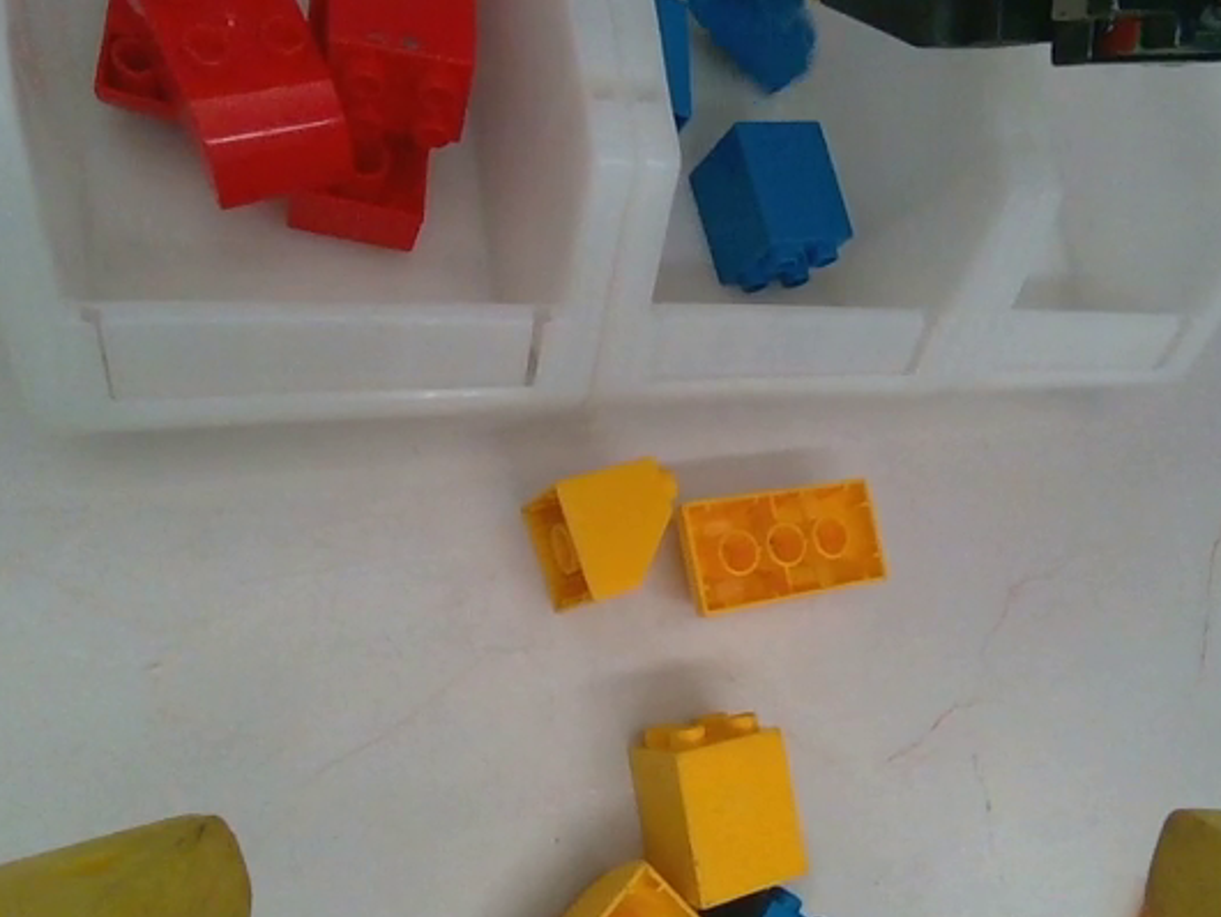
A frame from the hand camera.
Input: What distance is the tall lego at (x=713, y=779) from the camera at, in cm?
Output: 23
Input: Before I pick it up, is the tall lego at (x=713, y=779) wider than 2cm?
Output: Yes
